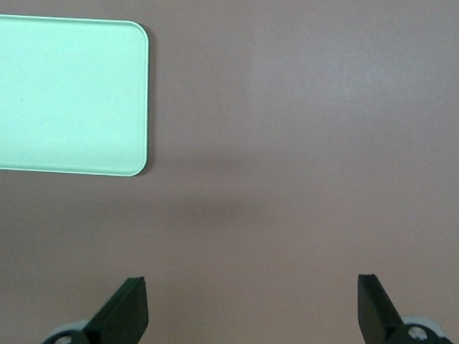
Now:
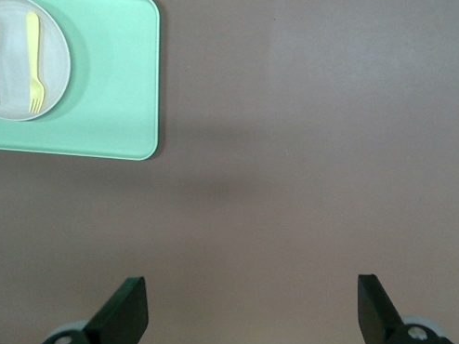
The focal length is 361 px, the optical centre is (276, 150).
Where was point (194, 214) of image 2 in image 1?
[182, 227]
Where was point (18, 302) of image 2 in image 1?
[6, 322]
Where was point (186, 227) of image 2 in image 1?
[174, 240]
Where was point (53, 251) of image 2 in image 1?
[43, 268]
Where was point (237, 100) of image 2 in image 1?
[221, 118]
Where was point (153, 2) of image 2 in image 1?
[142, 28]
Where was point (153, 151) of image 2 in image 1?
[143, 167]
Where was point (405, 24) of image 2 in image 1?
[375, 45]
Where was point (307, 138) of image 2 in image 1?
[288, 151]
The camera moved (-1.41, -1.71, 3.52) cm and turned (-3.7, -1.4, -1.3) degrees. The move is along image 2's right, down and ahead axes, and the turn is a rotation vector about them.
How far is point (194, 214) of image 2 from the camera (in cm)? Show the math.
In image 1: (182, 227)
Lens distortion: small
Corrected for the turn = (182, 227) rotated by (3.7, 1.4, 1.3) degrees = (191, 201)
Shift in y = 201 - 214 = -13 px
Pixels from centre = 201 - 150 = 51 px
Depth = (focal length * move down - pixels from centre * move ahead) / shift = (361 * (-1.71) - 51 * 3.52) / (-13) = (-617.31 - 179.52) / (-13) = -796.83 / (-13) = 61.3 cm
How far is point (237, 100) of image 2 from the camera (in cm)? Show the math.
In image 1: (221, 118)
Lens distortion: small
Corrected for the turn = (221, 118) rotated by (3.7, 1.4, 1.3) degrees = (231, 93)
Shift in y = 93 - 100 = -7 px, too small to triangulate
Depth by eye ~ 58.4 cm
